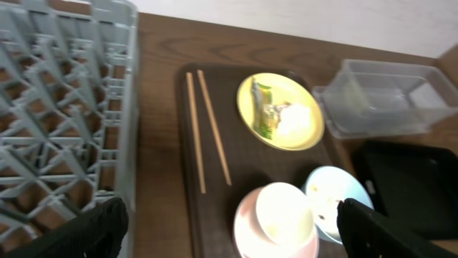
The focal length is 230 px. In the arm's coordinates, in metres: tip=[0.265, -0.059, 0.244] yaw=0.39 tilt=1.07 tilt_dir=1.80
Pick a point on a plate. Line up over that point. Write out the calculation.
Plate: pixel (290, 92)
Spot straight below the gripper: below the picture
Gap right in the picture ≈ 0.205 m
Gap up in the picture ≈ 0.329 m
Picture right, in the arm's axes = (cos(yaw), sin(yaw)) = (cos(0.39), sin(0.39)) = (0.925, 0.380)
Picture up, in the arm's axes = (-sin(yaw), cos(yaw)) = (-0.380, 0.925)
Move = gap right · picture right + gap up · picture up = 0.205 · (0.925, 0.380) + 0.329 · (-0.380, 0.925) = (0.065, 0.382) m
New position = tip + move = (0.265, -0.059) + (0.065, 0.382) = (0.330, 0.323) m
Length of the move = √(0.065² + 0.382²) = 0.387 m
Lined up to begin with (within 0.02 m)? 0.387 ≥ 0.02, so no
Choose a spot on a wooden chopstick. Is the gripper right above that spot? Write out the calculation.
Wooden chopstick: pixel (213, 124)
Spot straight below the gripper: below the picture
Gap right in the picture ≈ 0.042 m
Gap up in the picture ≈ 0.215 m
Picture right, in the arm's axes = (cos(yaw), sin(yaw)) = (cos(0.39), sin(0.39)) = (0.925, 0.380)
Picture up, in the arm's axes = (-sin(yaw), cos(yaw)) = (-0.380, 0.925)
Move = gap right · picture right + gap up · picture up = 0.042 · (0.925, 0.380) + 0.215 · (-0.380, 0.925) = (-0.043, 0.215) m
New position = tip + move = (0.265, -0.059) + (-0.043, 0.215) = (0.222, 0.156) m
Length of the move = √((-0.043)² + 0.215²) = 0.219 m
Lined up (within 0.02 m)? 0.219 ≥ 0.02, so no
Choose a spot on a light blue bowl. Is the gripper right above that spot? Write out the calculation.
Light blue bowl: pixel (328, 176)
Spot straight below the gripper: below the picture
Gap right in the picture ≈ 0.246 m
Gap up in the picture ≈ 0.135 m
Picture right, in the arm's axes = (cos(yaw), sin(yaw)) = (cos(0.39), sin(0.39)) = (0.925, 0.380)
Picture up, in the arm's axes = (-sin(yaw), cos(yaw)) = (-0.380, 0.925)
Move = gap right · picture right + gap up · picture up = 0.246 · (0.925, 0.380) + 0.135 · (-0.380, 0.925) = (0.176, 0.218) m
New position = tip + move = (0.265, -0.059) + (0.176, 0.218) = (0.441, 0.159) m
Length of the move = √(0.176² + 0.218²) = 0.280 m
Lined up (within 0.02 m)? 0.280 ≥ 0.02, so no
